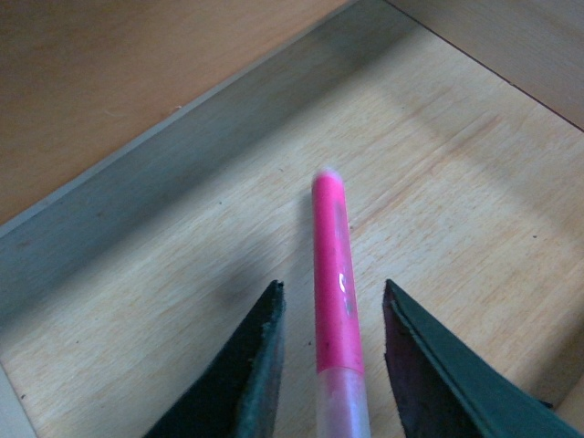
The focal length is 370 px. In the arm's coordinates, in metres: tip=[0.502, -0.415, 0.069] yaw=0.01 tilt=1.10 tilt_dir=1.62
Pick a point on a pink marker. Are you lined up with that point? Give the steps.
Pink marker: at (335, 369)
Going straight down, the gripper lands at: (321, 347)
Gap right in the image ≈ 0.005 m
Gap up in the image ≈ -0.008 m
Image right, in the arm's axes = (cos(yaw), sin(yaw)) = (cos(0.01), sin(0.01)) = (1.000, 0.010)
Image up, in the arm's axes = (-sin(yaw), cos(yaw)) = (-0.010, 1.000)
Move = gap right × image right + gap up × image up = 0.005 × (1.000, 0.010) + (-0.008) × (-0.010, 1.000) = (0.005, -0.008) m
Target = tip + move = (0.502, -0.415) + (0.005, -0.008) = (0.507, -0.423) m
Distance to move = √(0.005² + (-0.008)²) = 0.009 m
Lined up (within 0.02 m)? 0.009 < 0.02, so yes
